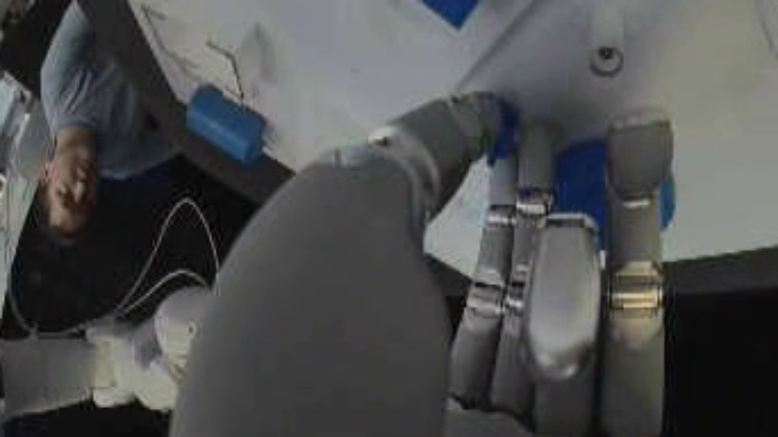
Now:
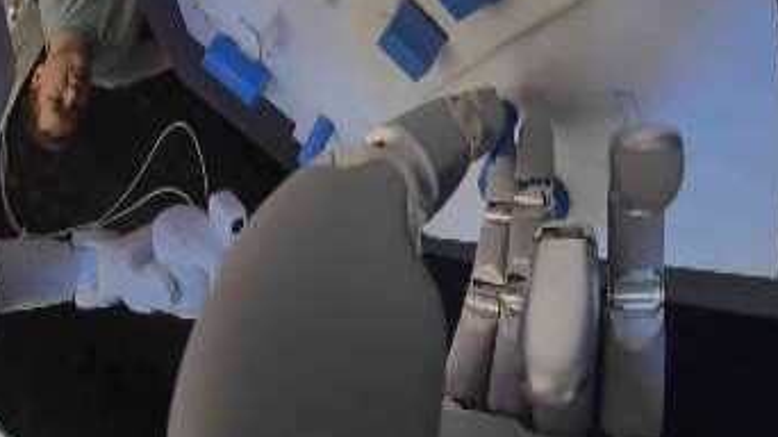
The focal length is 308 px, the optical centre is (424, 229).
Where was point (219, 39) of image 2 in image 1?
[202, 91]
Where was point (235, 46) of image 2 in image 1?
[218, 93]
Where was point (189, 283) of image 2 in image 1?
hidden
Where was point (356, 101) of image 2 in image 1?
[368, 123]
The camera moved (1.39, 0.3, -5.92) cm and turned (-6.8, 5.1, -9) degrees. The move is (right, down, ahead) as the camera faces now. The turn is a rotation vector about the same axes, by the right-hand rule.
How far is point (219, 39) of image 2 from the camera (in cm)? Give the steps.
Same point in image 1: (202, 91)
Lens distortion: too large to triangulate
Estimated depth ≈ 23.0 cm
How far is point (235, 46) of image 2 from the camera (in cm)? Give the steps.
Same point in image 1: (218, 93)
Lens distortion: too large to triangulate
Estimated depth ≈ 23.7 cm
